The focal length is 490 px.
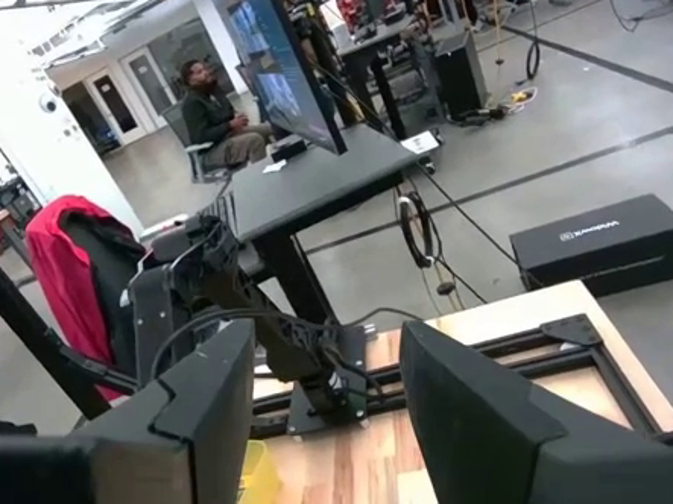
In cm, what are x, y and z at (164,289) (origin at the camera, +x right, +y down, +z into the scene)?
(-14.9, 3.2, 41.5)

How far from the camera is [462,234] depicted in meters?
2.718

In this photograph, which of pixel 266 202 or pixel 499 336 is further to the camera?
pixel 266 202

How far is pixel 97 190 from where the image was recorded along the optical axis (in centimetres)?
396.9

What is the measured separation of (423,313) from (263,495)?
1639mm

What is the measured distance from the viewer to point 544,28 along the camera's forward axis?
5.297 meters

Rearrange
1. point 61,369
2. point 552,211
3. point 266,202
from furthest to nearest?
point 552,211, point 266,202, point 61,369

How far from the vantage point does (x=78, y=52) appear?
14.761 feet

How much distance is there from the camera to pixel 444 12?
519.8 cm

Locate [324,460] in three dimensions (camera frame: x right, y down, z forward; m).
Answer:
(-0.019, 0.293, 0.693)

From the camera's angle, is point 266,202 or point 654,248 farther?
point 654,248

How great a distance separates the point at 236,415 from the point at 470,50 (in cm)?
414.8

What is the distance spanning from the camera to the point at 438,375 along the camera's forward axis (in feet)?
0.282

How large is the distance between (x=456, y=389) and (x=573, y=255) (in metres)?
2.017

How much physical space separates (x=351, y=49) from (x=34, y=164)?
2.583m

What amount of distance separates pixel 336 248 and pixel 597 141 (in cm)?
162.1

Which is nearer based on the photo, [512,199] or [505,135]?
[512,199]

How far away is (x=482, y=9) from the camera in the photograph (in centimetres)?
568.8

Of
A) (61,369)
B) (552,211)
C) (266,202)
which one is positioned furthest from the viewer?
(552,211)

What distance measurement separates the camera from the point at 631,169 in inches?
104.57

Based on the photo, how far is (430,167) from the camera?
361.1 centimetres

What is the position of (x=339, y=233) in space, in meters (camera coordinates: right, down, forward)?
(0.009, -0.122, 3.230)

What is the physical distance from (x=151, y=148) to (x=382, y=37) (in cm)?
280.4
